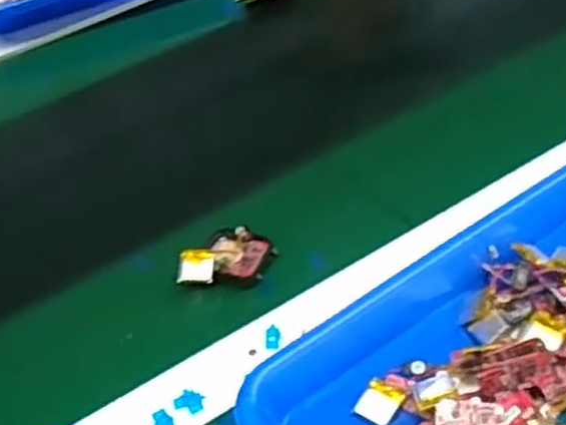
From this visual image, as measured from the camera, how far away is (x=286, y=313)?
43.5 centimetres

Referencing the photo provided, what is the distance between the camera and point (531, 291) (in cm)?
39.4

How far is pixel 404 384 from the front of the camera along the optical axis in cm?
38.0

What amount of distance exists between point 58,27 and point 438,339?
48.3 cm

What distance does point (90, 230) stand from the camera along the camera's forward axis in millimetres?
1210

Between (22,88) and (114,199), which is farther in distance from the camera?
(114,199)

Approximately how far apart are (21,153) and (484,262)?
0.877 m

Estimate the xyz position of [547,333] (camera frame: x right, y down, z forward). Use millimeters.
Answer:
(128, 59, 376)

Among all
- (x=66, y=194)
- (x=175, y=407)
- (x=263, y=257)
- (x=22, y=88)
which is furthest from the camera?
(x=66, y=194)

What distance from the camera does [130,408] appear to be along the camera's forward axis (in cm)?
39.7

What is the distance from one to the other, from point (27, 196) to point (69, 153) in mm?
97

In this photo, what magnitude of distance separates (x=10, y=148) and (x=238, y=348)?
0.825 m

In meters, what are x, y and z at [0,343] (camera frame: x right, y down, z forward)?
(-0.159, 0.073, 0.433)

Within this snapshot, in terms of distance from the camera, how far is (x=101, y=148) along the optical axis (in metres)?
1.159

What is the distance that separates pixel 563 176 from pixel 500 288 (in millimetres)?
101

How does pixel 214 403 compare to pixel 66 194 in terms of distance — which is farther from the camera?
pixel 66 194

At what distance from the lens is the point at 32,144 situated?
113.8cm

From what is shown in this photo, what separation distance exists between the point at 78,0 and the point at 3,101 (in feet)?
0.379

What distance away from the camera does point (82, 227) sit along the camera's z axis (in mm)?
1210

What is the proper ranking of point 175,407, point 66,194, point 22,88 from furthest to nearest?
point 66,194, point 22,88, point 175,407

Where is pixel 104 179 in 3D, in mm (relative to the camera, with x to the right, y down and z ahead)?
(-270, -49, 1185)

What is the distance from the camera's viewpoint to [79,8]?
725mm
